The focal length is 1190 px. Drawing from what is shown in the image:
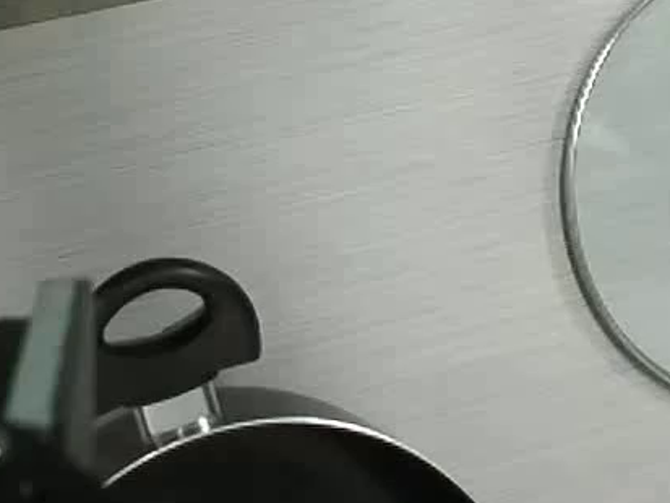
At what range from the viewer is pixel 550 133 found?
634 millimetres

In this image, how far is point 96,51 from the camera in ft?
1.845

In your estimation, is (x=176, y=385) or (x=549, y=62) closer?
(x=176, y=385)

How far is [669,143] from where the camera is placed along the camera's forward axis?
0.653 metres

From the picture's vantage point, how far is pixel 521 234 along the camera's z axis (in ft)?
2.079

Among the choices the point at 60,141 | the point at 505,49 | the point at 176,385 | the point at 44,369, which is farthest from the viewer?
the point at 505,49

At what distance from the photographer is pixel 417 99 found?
2.007 ft

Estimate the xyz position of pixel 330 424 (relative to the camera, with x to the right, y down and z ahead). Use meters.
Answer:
(-0.003, 0.073, 0.510)

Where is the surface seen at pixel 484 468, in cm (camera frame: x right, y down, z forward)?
(7.6, 11.2, 63.8)

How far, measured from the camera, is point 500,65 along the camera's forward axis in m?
0.624

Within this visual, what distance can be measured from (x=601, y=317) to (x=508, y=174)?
0.299 feet

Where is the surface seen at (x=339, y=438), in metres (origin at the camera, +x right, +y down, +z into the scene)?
(0.001, 0.086, 0.557)

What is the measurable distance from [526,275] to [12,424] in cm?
53.7

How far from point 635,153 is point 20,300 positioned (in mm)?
328

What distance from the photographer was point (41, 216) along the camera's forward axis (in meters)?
0.560

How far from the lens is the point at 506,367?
0.637m

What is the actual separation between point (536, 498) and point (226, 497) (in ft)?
0.549

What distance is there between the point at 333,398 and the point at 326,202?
100mm

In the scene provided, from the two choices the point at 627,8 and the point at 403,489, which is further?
the point at 627,8

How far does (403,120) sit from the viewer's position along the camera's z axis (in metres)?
0.611

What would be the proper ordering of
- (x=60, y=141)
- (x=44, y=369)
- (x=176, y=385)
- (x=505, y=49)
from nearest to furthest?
(x=44, y=369)
(x=176, y=385)
(x=60, y=141)
(x=505, y=49)

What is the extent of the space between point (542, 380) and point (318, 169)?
0.164 metres

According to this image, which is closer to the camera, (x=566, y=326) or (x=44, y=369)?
(x=44, y=369)
